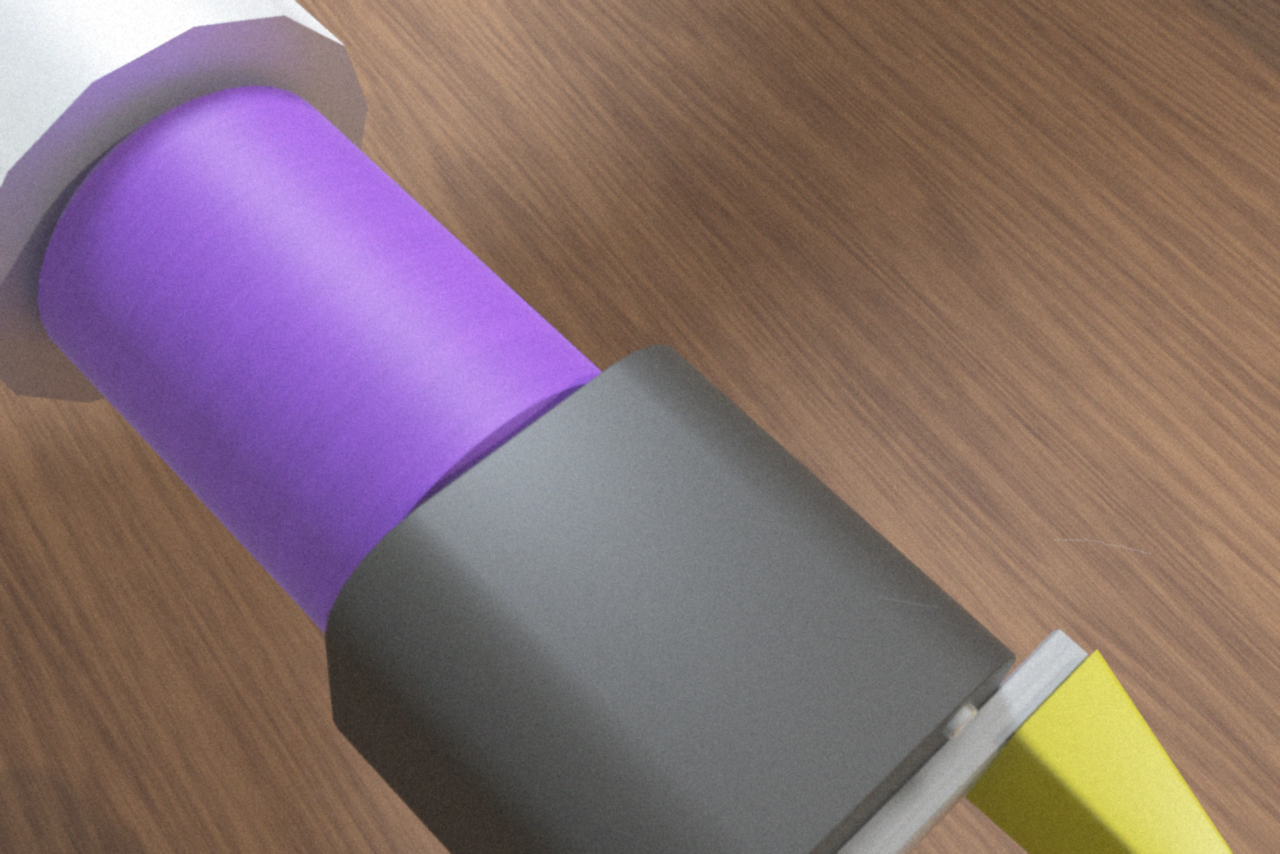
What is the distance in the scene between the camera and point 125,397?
9.39 inches

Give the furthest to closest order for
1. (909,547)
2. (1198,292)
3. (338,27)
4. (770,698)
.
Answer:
(338,27) > (1198,292) > (909,547) > (770,698)

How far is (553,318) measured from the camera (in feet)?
1.309

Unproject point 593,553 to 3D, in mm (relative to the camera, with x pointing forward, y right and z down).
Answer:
(205, -6, 16)

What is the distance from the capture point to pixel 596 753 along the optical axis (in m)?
0.192

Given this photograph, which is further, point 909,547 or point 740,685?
point 909,547

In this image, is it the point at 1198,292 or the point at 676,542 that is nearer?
the point at 676,542

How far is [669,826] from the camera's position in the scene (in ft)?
0.616

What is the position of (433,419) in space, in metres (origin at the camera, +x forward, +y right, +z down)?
(0.215, -0.027, -0.001)

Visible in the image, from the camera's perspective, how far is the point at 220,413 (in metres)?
0.225

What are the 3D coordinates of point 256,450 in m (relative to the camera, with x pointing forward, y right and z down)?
(0.222, -0.051, 0.003)

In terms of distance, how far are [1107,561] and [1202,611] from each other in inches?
0.87

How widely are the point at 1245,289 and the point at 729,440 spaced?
0.236m

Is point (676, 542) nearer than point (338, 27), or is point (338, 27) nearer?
point (676, 542)

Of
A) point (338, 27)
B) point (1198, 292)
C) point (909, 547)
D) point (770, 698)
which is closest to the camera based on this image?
point (770, 698)

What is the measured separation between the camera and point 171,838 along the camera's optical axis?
32.4cm

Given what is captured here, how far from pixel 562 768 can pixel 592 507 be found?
0.034 meters

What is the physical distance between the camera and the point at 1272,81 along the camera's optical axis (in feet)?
1.470

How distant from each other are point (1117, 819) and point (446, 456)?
0.098 m

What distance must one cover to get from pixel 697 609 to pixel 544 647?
0.064ft

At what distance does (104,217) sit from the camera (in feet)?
0.765

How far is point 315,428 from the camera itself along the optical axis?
218 millimetres

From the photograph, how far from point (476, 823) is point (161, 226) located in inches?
3.66
